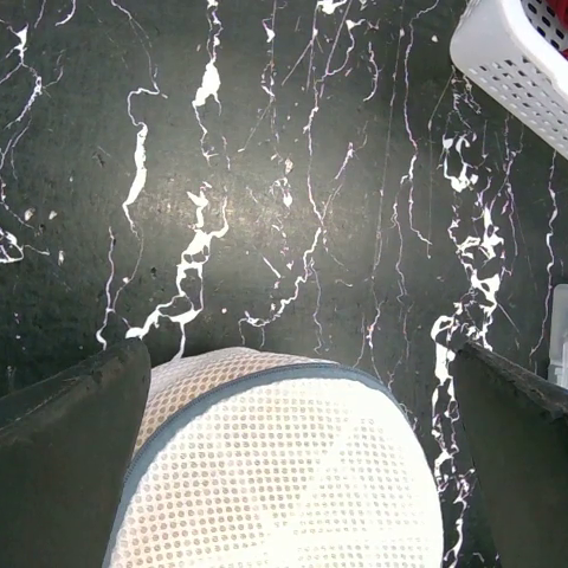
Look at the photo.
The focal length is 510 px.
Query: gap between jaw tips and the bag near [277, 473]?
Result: About 0.10 metres straight-line.
